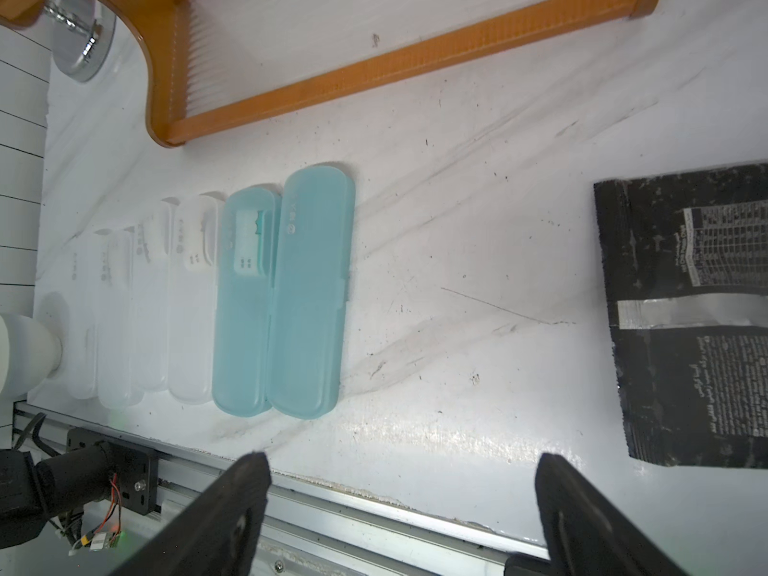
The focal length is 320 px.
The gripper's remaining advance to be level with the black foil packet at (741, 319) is 89 millimetres.
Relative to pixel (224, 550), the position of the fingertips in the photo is higher.
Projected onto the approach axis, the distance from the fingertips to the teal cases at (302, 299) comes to 198 millimetres.
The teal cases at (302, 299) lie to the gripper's left.
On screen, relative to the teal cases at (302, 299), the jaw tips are lower.
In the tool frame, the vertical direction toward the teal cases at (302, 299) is down.
